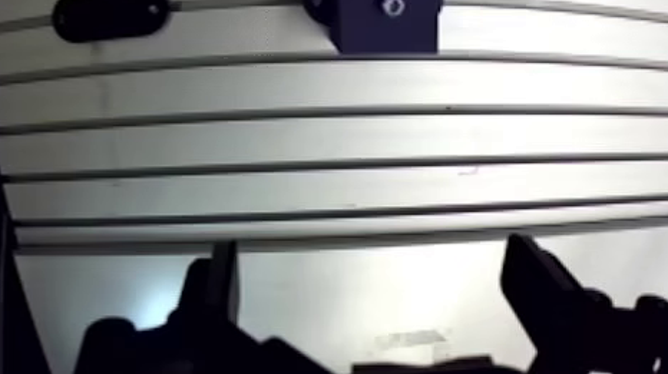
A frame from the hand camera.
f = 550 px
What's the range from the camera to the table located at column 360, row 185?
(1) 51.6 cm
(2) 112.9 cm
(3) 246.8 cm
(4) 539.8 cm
(1) 51.6 cm
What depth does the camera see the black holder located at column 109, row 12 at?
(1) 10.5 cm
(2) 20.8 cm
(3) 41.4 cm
(3) 41.4 cm
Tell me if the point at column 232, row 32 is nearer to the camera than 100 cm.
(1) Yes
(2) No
(1) Yes
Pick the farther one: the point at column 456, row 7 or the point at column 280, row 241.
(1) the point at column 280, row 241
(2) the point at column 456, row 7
(1) the point at column 280, row 241
